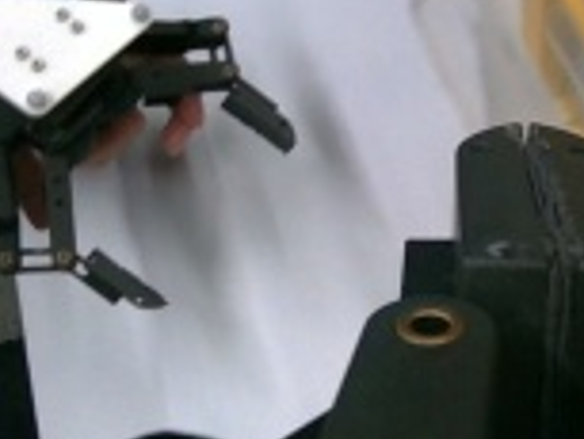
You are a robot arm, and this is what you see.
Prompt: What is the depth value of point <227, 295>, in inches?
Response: About 17.7 in.

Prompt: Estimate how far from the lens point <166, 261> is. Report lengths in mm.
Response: Around 466 mm.

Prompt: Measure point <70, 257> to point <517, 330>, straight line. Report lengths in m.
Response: Roughly 0.315 m in a straight line.

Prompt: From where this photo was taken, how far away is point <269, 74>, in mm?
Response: 507 mm from the camera.

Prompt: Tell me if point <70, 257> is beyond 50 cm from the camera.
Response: no

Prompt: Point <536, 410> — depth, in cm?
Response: The camera is 8.3 cm from point <536, 410>.

